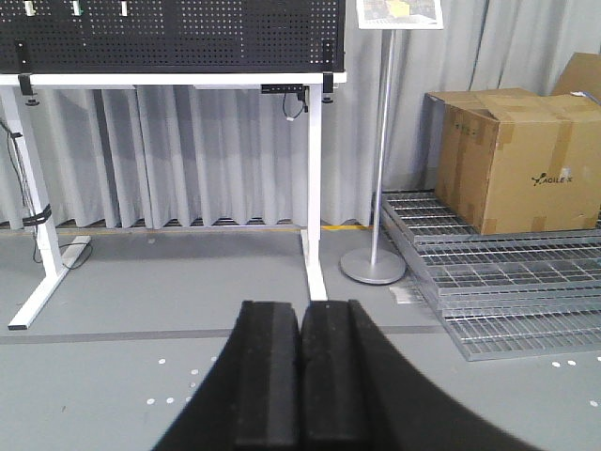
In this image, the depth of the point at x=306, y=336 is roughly 0.11 m.
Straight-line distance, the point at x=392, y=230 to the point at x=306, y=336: 2.08 m.
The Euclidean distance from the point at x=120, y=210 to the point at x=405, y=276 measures 1.36 m.
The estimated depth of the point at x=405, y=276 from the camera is 1.93 m.
